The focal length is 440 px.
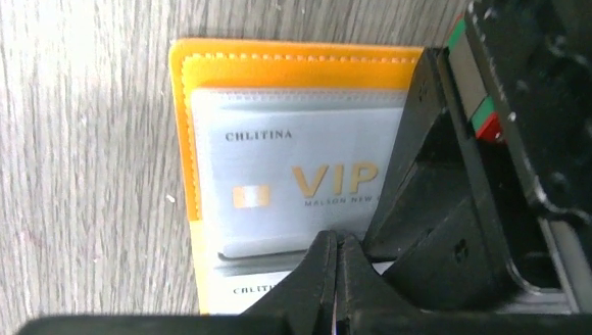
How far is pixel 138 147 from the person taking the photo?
0.437 ft

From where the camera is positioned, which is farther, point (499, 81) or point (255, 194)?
point (255, 194)

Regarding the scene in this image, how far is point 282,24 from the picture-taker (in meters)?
0.121

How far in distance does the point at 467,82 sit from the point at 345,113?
4.2 centimetres

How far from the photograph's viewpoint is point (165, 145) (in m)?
0.134

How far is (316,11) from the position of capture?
0.395ft

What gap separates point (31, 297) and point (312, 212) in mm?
98

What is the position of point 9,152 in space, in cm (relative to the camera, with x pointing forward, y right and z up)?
(12.9, -7.8, 0.4)

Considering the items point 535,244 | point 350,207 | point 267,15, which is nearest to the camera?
point 535,244

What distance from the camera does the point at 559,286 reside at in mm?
68

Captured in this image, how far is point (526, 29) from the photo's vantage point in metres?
0.087

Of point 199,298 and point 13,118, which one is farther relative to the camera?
point 199,298

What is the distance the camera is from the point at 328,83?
126 mm

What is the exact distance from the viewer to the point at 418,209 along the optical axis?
12.7 cm

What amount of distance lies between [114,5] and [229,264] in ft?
0.268

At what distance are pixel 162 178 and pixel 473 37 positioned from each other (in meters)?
0.097

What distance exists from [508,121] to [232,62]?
0.074 m

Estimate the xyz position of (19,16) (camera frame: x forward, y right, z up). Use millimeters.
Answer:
(114, -65, 36)

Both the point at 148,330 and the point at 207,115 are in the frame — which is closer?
the point at 148,330

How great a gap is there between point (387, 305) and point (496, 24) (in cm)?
6.0

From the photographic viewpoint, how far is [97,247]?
0.485 ft

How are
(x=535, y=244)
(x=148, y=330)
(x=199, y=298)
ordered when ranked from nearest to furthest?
1. (x=148, y=330)
2. (x=535, y=244)
3. (x=199, y=298)

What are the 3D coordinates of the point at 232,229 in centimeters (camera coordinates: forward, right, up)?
(14.0, -1.9, -1.9)
